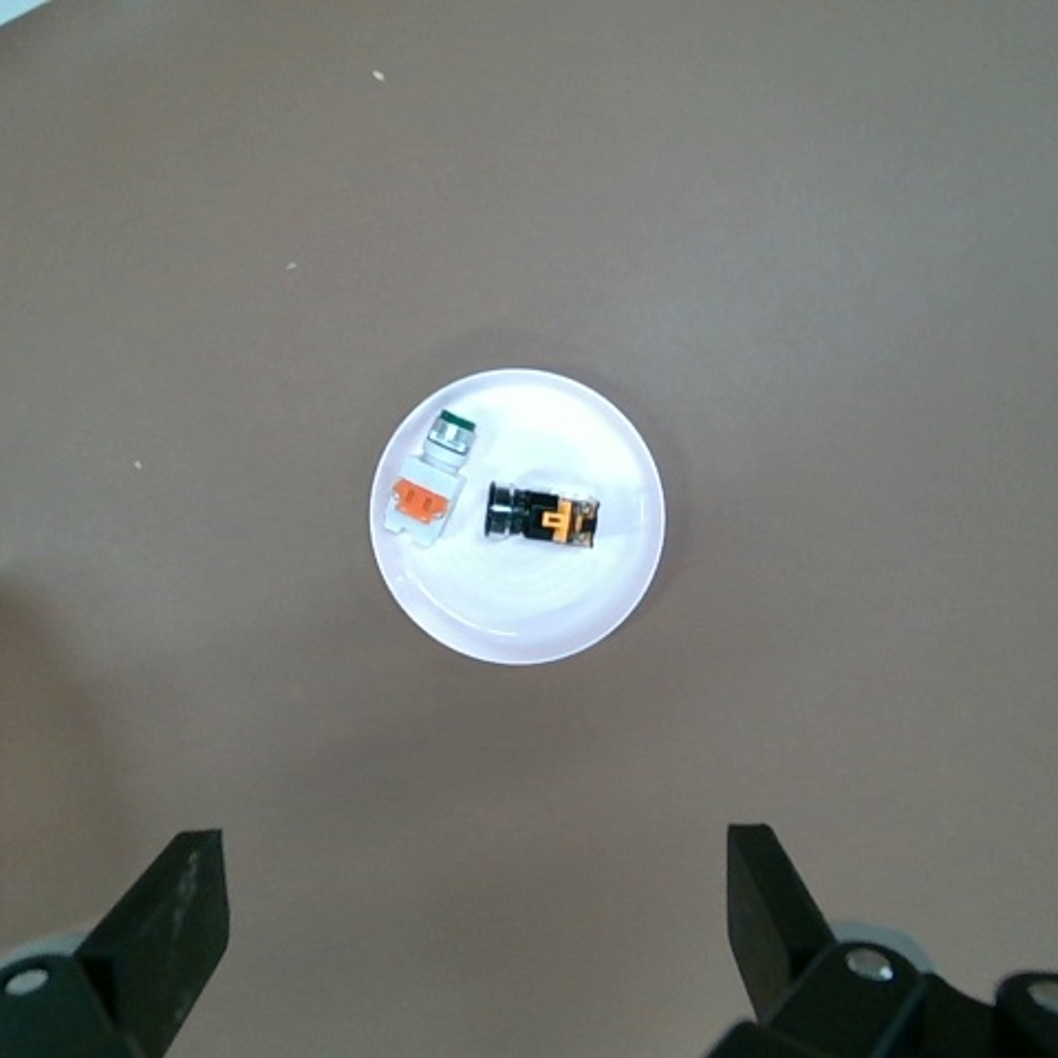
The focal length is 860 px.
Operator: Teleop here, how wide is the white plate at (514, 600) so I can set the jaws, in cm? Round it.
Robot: From the image, the width of the white plate at (514, 600) is estimated at 18 centimeters.
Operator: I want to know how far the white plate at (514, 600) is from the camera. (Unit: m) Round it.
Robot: The distance from the camera to the white plate at (514, 600) is 0.56 meters.
